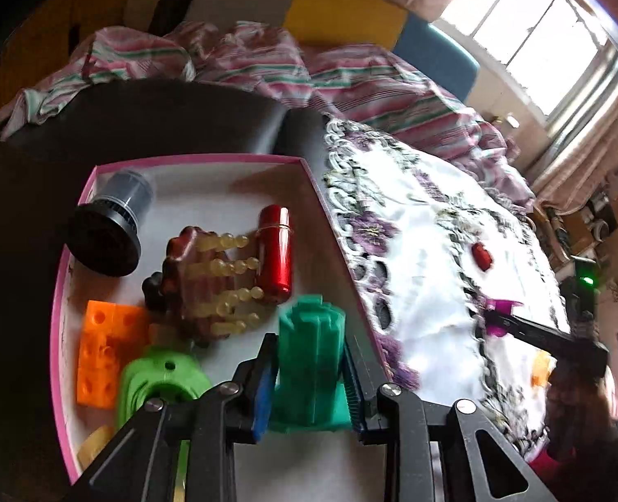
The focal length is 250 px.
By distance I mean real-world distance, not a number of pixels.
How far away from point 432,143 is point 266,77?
411 millimetres

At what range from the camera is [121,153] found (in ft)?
0.673

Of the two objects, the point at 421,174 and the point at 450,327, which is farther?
the point at 421,174

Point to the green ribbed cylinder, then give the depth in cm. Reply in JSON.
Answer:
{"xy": [311, 357], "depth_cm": 9.4}

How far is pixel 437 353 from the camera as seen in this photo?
0.633ft

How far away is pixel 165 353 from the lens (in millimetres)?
97

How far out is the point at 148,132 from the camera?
23.5cm

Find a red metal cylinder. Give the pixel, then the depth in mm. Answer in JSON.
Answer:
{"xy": [275, 250], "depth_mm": 162}

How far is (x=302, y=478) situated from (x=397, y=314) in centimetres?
14.9

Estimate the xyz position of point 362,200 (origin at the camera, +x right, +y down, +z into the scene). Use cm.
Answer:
(5.8, -5.6, 26.8)

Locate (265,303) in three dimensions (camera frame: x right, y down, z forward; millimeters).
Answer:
(-28, 33, 157)

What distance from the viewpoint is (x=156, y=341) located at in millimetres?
102

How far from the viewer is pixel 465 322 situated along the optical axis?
233 mm

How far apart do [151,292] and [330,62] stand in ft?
2.240

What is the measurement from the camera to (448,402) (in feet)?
0.546

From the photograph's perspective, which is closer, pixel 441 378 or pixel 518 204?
pixel 441 378

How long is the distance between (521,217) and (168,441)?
34.53 inches

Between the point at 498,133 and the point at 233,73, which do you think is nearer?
the point at 233,73

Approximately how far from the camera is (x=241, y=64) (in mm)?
443
